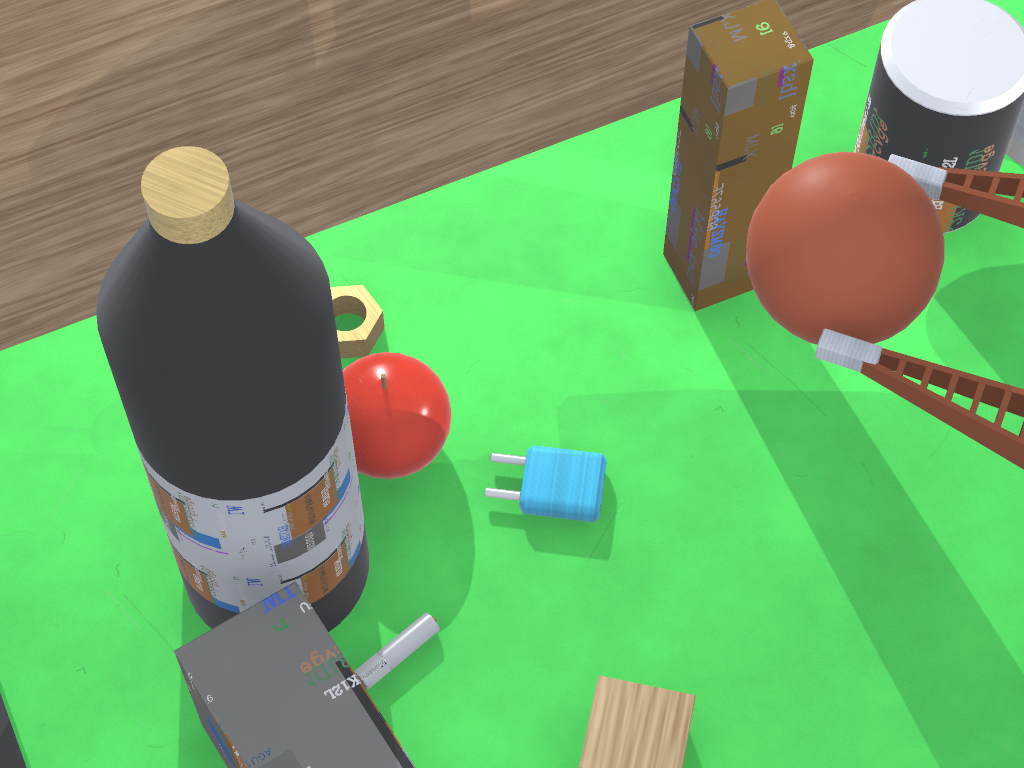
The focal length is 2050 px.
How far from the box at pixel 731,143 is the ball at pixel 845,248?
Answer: 26.3 cm
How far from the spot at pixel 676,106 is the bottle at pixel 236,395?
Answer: 43.3 cm
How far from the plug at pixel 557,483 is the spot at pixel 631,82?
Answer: 58.6 cm
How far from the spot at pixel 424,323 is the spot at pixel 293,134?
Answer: 37.5 cm
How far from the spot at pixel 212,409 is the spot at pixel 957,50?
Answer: 43.3 cm
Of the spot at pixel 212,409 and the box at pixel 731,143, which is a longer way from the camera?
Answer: the box at pixel 731,143
